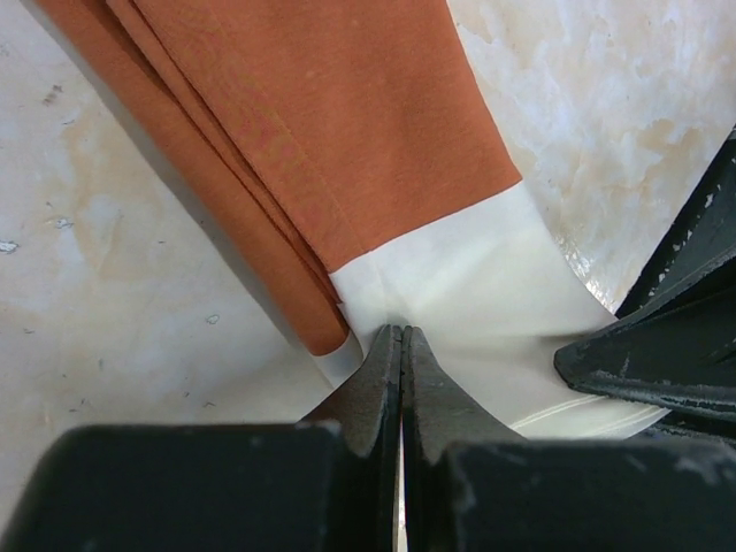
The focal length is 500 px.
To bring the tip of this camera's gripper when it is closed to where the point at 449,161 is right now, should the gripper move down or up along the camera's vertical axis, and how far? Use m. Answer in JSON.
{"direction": "up", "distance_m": 0.054}

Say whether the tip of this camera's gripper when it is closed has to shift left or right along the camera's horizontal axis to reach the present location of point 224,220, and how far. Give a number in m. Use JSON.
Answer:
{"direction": "left", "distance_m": 0.046}

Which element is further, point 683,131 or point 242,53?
point 683,131

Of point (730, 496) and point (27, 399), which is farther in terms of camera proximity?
point (27, 399)

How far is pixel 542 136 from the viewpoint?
182 mm

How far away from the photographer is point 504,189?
0.154 meters

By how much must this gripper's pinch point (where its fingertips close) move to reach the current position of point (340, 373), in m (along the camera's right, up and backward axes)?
(-0.018, -0.010, -0.002)

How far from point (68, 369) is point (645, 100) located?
0.769ft

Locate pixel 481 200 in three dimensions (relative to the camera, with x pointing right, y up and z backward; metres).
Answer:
(0.035, 0.023, -0.153)

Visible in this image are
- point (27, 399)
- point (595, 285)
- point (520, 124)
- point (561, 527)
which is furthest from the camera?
point (595, 285)

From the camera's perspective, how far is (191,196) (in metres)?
0.125

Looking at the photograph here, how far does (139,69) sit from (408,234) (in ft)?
0.260

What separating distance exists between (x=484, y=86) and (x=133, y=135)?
109 mm

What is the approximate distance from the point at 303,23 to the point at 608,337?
0.392 feet

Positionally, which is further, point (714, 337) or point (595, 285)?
point (595, 285)

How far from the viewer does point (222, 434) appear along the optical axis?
35 millimetres

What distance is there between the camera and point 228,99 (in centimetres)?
12.2

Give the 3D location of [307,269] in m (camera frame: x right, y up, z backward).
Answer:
(-0.016, 0.002, -0.138)

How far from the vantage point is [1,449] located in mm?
113

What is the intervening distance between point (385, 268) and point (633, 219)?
137 millimetres

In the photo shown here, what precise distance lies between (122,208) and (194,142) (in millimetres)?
23

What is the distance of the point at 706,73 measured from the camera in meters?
0.232

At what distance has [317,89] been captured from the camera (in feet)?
0.441

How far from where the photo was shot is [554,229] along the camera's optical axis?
0.625 ft

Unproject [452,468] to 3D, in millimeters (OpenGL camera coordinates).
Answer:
(6, -13, -33)

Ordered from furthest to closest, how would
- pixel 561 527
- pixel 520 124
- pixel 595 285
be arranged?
pixel 595 285, pixel 520 124, pixel 561 527

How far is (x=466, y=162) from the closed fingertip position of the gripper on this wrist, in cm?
5.8
